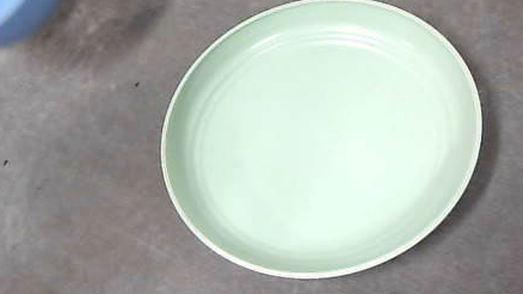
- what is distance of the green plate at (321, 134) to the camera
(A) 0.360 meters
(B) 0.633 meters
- (A)
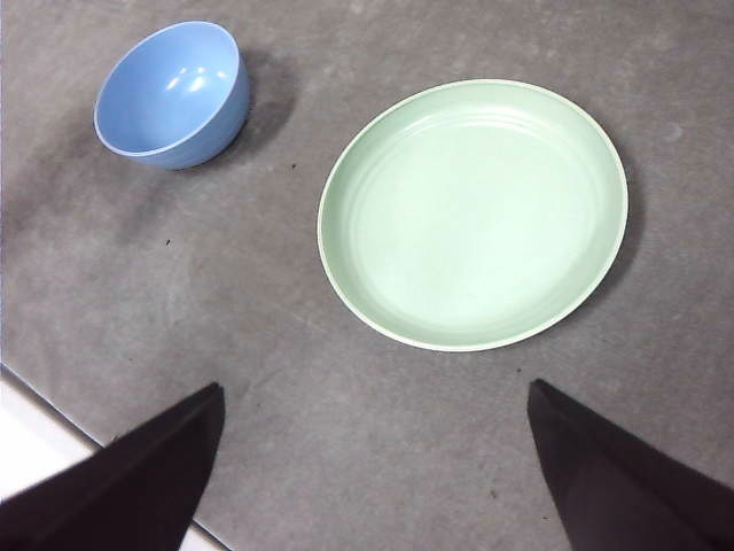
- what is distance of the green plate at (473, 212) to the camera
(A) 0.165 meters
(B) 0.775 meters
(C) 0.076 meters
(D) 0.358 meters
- (D)
